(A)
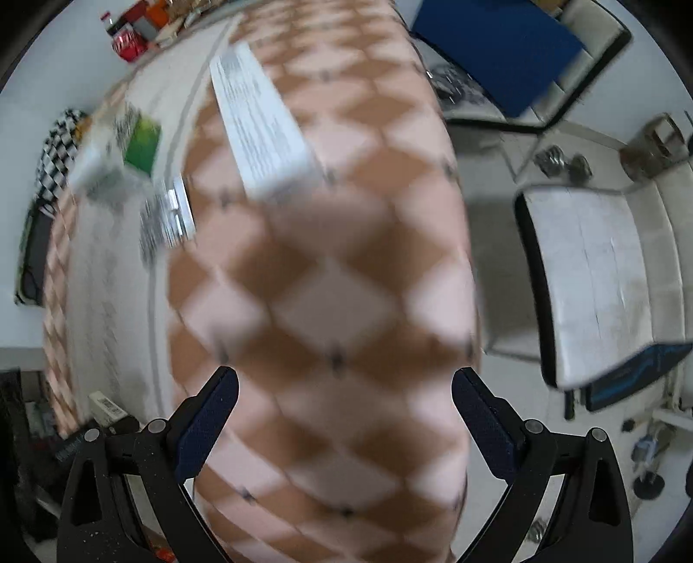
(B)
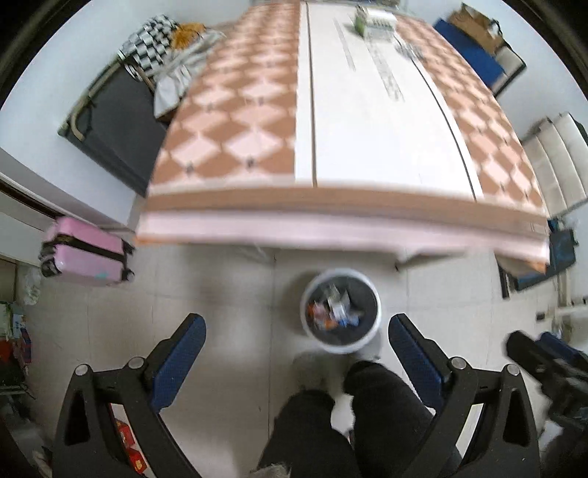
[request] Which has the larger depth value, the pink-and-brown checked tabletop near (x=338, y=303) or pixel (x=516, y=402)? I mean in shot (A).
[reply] pixel (x=516, y=402)
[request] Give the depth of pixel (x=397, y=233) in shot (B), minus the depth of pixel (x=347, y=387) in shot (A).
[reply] 0.071 m
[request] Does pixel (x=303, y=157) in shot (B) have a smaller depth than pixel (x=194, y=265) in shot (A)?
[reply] no
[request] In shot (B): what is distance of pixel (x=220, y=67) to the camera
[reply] 0.281 m
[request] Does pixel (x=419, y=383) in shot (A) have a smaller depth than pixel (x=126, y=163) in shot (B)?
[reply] yes
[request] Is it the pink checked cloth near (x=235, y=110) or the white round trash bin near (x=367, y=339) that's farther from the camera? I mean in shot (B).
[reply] the white round trash bin
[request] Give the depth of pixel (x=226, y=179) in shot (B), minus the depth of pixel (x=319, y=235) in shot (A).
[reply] 0.072 m
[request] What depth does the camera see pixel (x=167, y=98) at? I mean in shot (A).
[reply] 0.212 m
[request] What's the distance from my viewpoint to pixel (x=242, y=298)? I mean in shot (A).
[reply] 0.161 m
